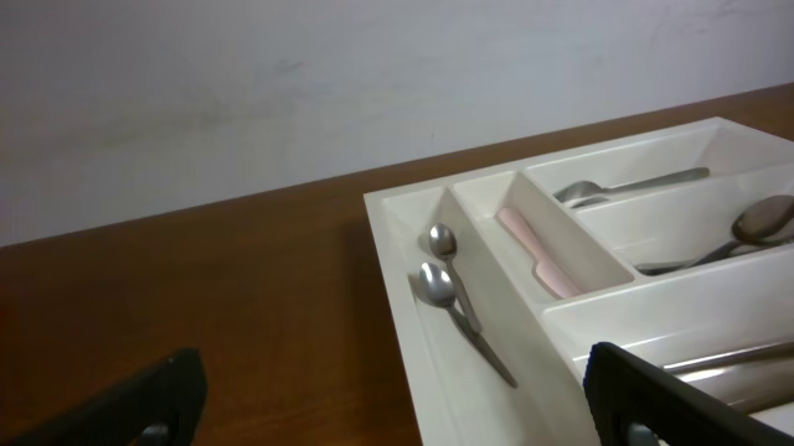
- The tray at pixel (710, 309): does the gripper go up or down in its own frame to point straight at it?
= down
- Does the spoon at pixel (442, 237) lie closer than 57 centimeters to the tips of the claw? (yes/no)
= Yes
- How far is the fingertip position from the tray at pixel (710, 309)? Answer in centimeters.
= 30.0
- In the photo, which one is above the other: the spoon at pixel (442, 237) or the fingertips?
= The spoon at pixel (442, 237)
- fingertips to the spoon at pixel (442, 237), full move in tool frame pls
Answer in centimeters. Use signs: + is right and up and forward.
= [4.4, -11.8, 28.6]
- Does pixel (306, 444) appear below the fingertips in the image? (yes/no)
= Yes
